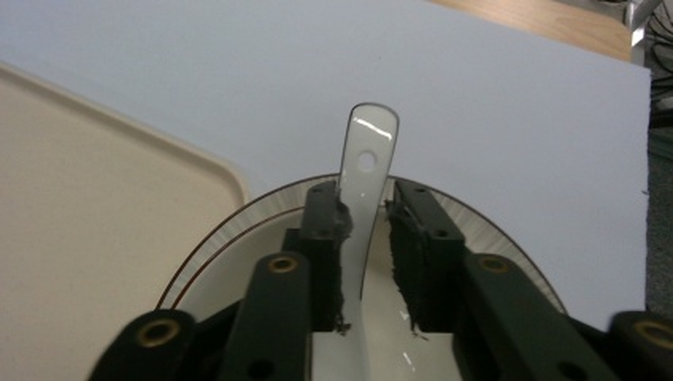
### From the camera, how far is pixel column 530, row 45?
Approx. 28.4 centimeters.

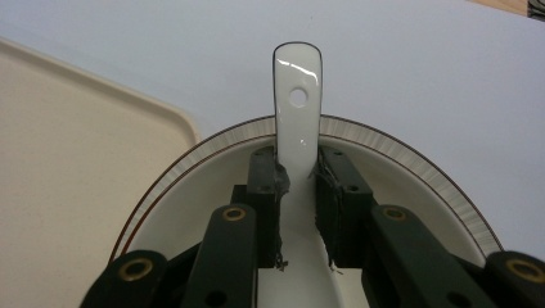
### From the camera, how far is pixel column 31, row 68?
Approx. 20.3 centimeters.

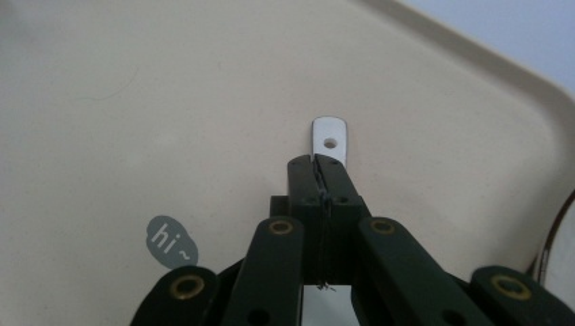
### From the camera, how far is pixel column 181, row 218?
Approx. 14.3 centimeters.

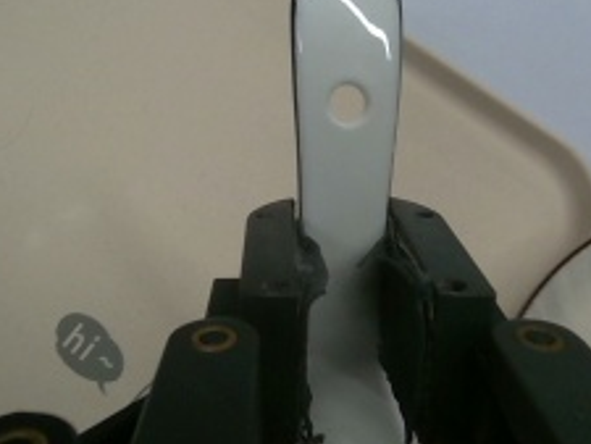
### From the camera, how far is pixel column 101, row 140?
Approx. 24.6 centimeters.

